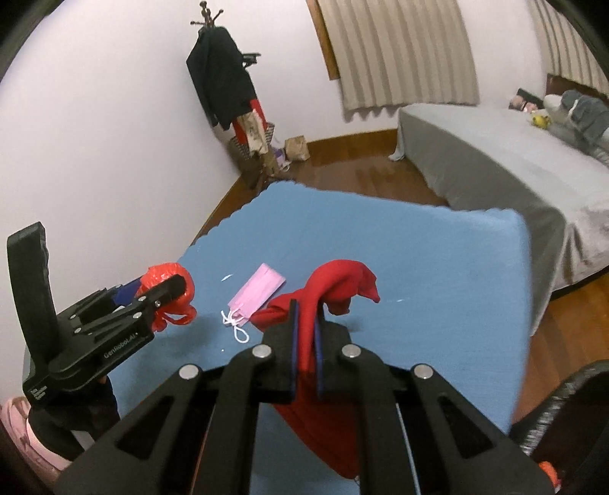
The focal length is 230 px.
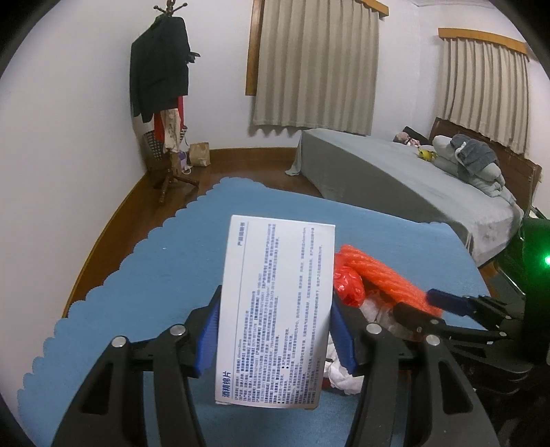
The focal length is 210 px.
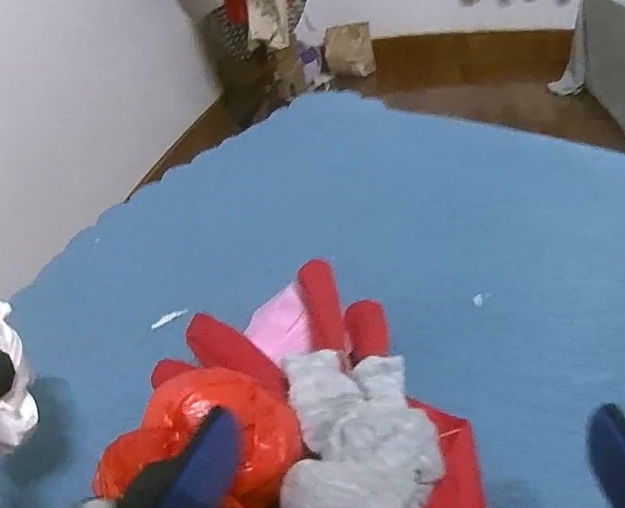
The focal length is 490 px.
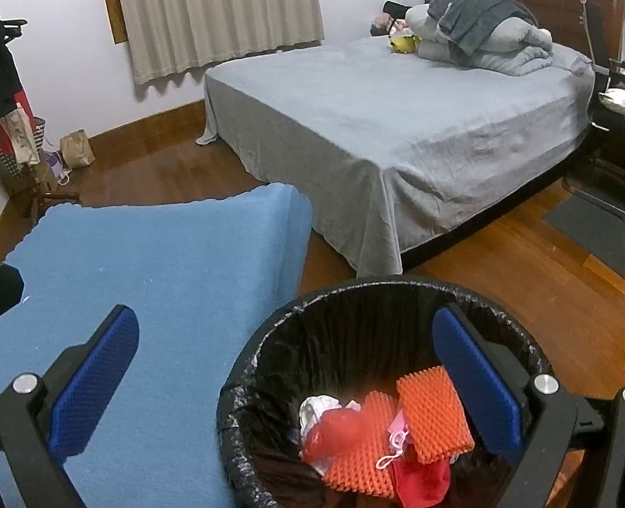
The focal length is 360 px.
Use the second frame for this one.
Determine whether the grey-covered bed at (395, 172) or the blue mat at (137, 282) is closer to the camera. Pretty sure it's the blue mat.
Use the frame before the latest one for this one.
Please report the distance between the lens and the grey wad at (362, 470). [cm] I'd estimate 12.6cm.
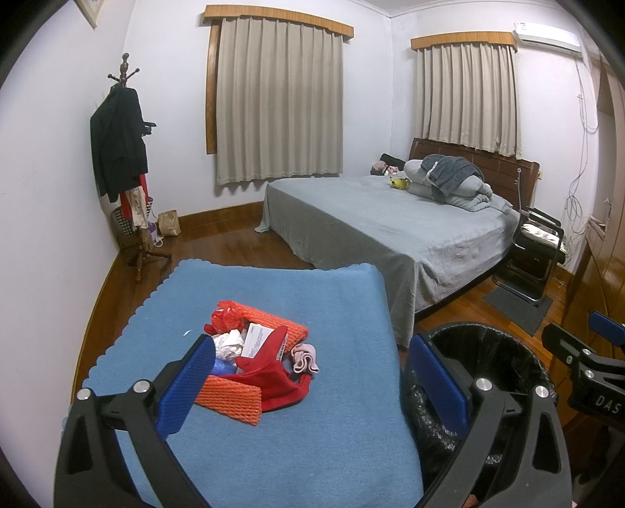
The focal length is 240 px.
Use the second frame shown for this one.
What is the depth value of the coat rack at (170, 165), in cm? About 151.0cm from the camera.
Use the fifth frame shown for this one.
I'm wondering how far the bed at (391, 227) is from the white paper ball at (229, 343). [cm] Roughly 95.0cm in a straight line.
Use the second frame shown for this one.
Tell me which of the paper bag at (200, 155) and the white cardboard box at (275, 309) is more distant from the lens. The more distant is the paper bag.
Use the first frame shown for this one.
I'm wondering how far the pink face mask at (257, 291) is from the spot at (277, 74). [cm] I get 236.7cm.
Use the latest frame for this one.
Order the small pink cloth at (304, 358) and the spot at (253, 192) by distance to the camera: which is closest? The small pink cloth at (304, 358) is the nearer one.
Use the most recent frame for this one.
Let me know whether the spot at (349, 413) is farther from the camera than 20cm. Yes
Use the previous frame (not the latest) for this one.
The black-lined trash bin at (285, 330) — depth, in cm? 40.9cm, roughly.
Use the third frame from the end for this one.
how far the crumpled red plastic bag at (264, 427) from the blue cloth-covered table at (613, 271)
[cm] They're about 18.5cm apart.
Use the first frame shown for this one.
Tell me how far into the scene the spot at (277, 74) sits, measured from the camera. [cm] The camera is 182.5cm from the spot at (277, 74).
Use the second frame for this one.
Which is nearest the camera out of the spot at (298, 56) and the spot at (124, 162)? That's the spot at (124, 162).
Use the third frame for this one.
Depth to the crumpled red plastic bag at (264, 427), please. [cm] Looks like 13.9cm.
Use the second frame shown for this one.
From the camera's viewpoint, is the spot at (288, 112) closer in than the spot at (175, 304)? No
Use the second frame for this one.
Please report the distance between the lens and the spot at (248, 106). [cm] 196.7cm from the camera.
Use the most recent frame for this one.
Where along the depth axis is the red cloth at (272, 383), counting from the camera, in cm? Its depth is about 29.1cm.
